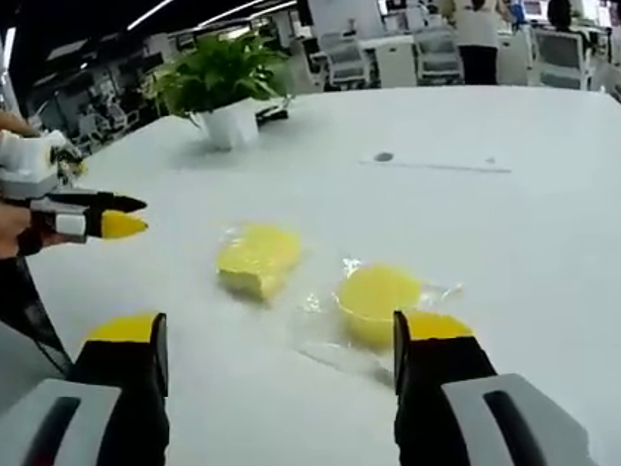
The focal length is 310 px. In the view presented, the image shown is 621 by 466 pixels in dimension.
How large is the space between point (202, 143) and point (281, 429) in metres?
0.96

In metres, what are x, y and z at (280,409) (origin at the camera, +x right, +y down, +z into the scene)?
(-0.022, 0.156, 0.240)

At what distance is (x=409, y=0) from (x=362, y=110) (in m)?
5.83

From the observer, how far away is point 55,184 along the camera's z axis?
0.27m

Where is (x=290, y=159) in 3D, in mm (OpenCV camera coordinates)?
(-44, -165, 682)

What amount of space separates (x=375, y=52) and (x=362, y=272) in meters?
3.14

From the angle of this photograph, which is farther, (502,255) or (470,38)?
(470,38)

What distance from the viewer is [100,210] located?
0.27m

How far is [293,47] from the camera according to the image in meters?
4.70

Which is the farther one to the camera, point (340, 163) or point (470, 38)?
point (470, 38)

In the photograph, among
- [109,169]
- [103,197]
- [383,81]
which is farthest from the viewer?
[383,81]

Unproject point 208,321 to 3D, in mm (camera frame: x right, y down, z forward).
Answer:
(-116, 107, 342)

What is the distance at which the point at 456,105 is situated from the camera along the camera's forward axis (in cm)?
74.6

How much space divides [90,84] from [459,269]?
20.862 ft

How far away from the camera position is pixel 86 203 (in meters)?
0.29

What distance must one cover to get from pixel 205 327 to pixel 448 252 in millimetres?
295

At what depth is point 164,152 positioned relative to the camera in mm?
1027

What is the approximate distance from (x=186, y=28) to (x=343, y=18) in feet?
9.93

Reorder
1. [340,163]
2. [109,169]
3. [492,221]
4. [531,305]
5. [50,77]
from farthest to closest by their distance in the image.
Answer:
1. [50,77]
2. [109,169]
3. [340,163]
4. [492,221]
5. [531,305]

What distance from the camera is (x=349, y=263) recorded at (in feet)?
1.23

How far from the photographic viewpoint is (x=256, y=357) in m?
0.29

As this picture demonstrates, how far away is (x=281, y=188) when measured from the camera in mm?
575

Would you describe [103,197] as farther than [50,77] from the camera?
No
